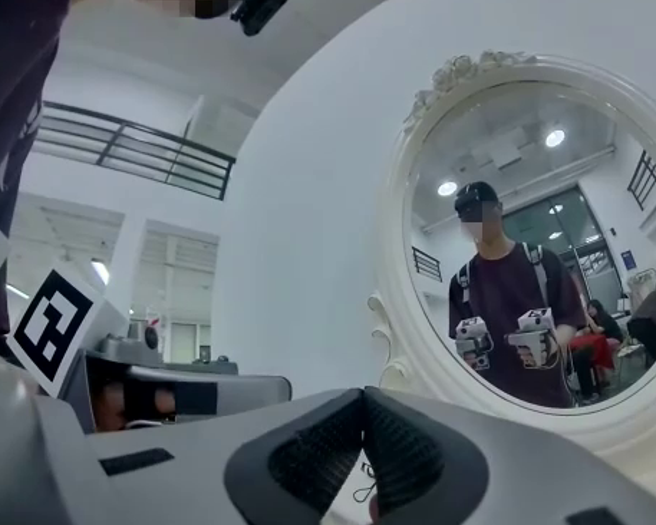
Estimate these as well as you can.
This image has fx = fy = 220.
(1) Which sits further from the lens, pixel (460, 293) or pixel (319, 102)?
[A] pixel (460, 293) [B] pixel (319, 102)
Solution: B
(2) Estimate depth: pixel (514, 109).
[A] 10.7 in [B] 19.8 in
Solution: A
(3) Please tell me the depth of pixel (452, 177) as seen from the camera.
[A] 14.1 in [B] 9.2 in
Solution: A
(4) Which is nearest the camera out of pixel (184, 223) and pixel (233, 151)?
[A] pixel (184, 223) [B] pixel (233, 151)
Solution: A
(5) I'd like the distance from the camera to pixel (329, 134).
[A] 20.9 in [B] 30.1 in
Solution: B
